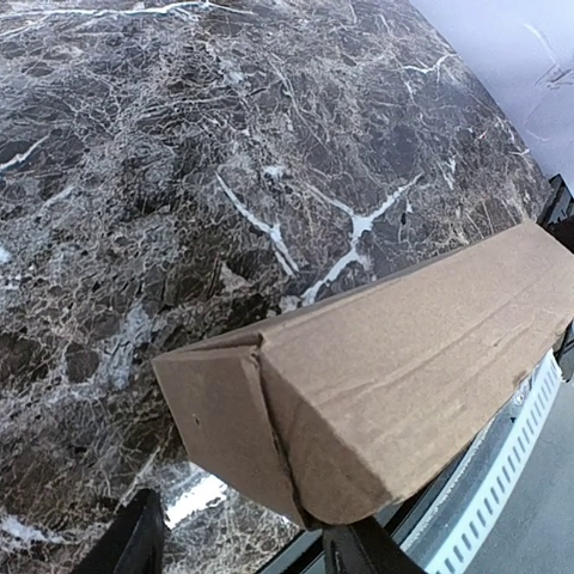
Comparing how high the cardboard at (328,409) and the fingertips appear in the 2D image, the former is higher.
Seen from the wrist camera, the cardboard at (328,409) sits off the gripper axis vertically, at 31 mm up.
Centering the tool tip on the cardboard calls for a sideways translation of 17 mm right.
